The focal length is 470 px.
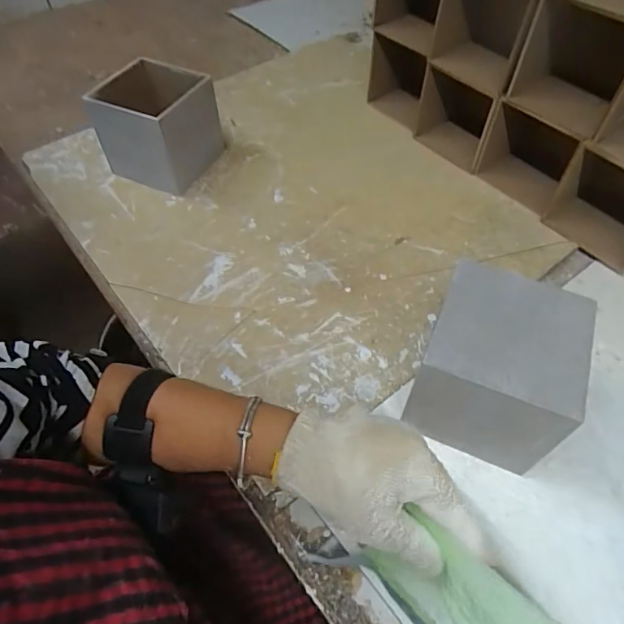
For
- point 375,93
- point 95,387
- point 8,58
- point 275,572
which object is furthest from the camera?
point 8,58

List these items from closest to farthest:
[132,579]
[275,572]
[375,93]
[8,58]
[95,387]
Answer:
[132,579] → [95,387] → [275,572] → [375,93] → [8,58]

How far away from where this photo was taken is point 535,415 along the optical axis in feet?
1.03

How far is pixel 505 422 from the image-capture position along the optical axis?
0.34 meters

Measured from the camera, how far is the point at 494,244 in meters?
0.56

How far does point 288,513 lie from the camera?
0.38 m

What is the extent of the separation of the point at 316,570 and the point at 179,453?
141 millimetres

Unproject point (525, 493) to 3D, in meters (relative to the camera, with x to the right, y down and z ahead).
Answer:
(0.174, 0.148, 0.381)

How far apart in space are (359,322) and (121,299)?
263 mm

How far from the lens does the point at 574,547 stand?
35.5 centimetres

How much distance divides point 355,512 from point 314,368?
7.35 inches

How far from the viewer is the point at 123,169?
2.040ft

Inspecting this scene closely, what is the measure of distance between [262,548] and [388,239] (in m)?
0.38

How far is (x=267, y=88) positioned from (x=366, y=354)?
53.3 cm

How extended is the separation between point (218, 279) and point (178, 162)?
0.18 metres

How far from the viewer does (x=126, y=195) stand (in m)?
0.61

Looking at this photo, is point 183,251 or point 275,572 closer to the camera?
point 275,572

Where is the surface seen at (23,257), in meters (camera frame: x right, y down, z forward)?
(-0.519, -0.097, 0.840)

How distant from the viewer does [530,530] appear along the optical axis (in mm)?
363

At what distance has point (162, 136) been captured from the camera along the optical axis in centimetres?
54.6

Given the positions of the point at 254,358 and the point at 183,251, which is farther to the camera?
the point at 183,251

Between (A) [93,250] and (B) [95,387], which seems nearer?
(B) [95,387]

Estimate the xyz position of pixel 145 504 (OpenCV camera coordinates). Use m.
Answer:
(-0.116, 0.134, 0.326)
